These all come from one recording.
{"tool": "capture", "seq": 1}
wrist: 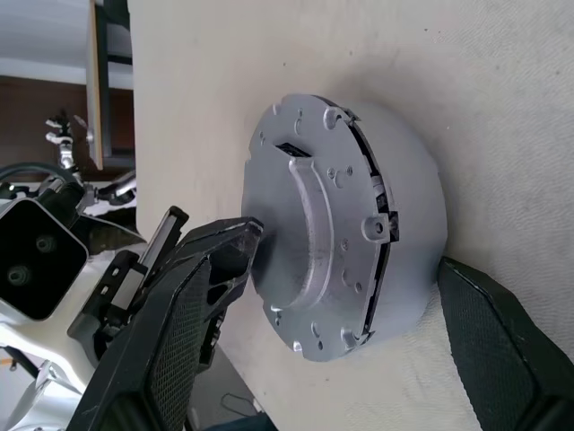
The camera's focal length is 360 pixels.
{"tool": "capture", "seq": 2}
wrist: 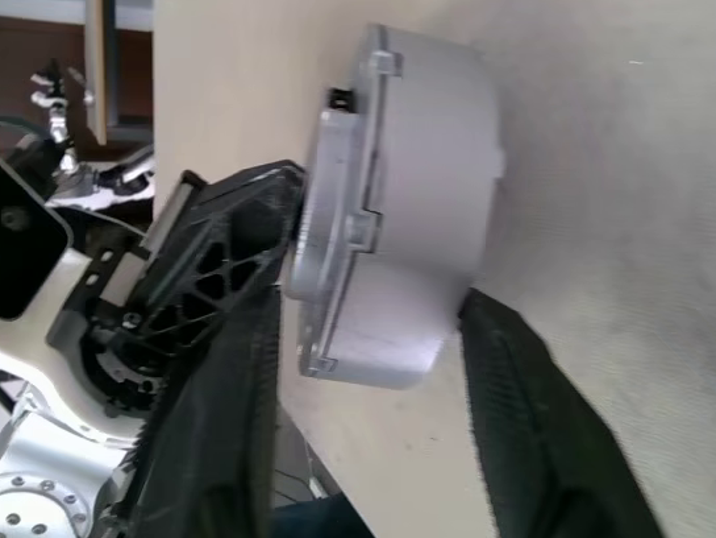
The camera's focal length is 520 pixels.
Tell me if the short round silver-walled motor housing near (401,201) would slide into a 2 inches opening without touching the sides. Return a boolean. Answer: true
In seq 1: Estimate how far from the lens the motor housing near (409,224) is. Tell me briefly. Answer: Looks like 4 inches.
